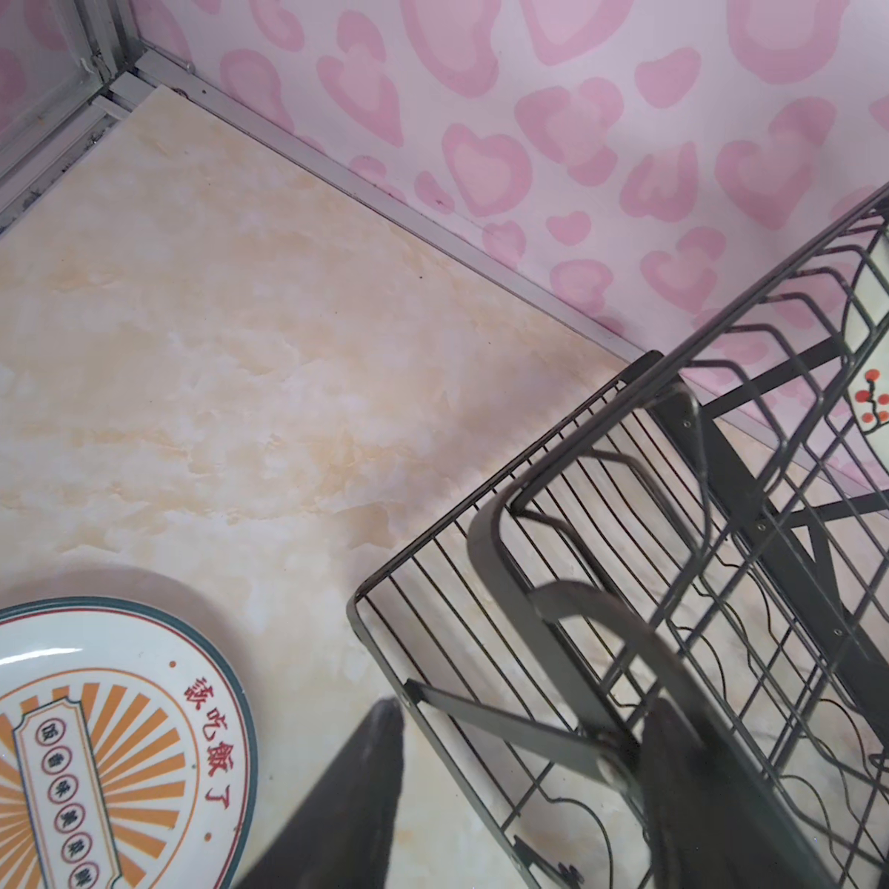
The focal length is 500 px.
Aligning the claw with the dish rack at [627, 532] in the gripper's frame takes 0.086 metres to the right and 0.148 metres down.
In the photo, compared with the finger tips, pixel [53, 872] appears lower.
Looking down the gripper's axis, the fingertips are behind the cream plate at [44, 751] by 0.087 metres.
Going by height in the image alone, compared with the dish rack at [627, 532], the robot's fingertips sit lower.
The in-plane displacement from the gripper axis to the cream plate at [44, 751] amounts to 0.226 metres to the left and 0.142 metres down.
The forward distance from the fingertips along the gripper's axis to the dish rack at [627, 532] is 0.259 metres.
